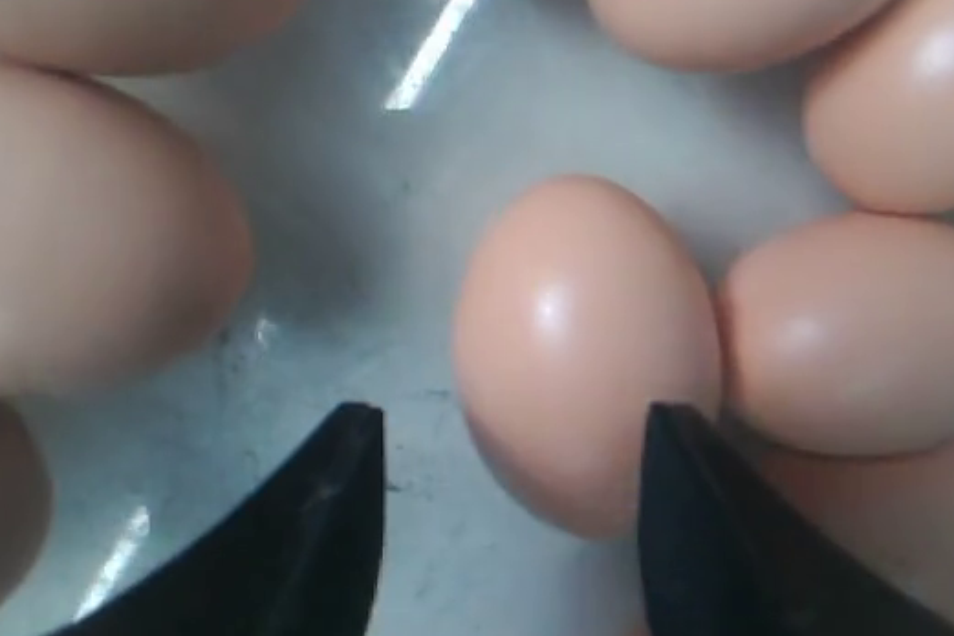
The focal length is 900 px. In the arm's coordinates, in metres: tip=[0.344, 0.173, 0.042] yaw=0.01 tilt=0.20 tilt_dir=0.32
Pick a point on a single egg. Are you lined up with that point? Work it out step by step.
Single egg: at (585, 347)
Where the gripper would land: (510, 439)
Gap right in the picture ≈ 0.009 m
Gap up in the picture ≈ 0.014 m
Picture right, in the arm's axes = (cos(yaw), sin(yaw)) = (cos(0.01), sin(0.01)) = (1.000, 0.010)
Picture up, in the arm's axes = (-sin(yaw), cos(yaw)) = (-0.010, 1.000)
Move = gap right · picture right + gap up · picture up = 0.009 · (1.000, 0.010) + 0.014 · (-0.010, 1.000) = (0.009, 0.014) m
Goal = tip + move = (0.344, 0.173) + (0.009, 0.014) = (0.353, 0.187) m
Length of the move = √(0.009² + 0.014²) = 0.017 m
Lined up (within 0.02 m)? 0.017 < 0.02, so yes
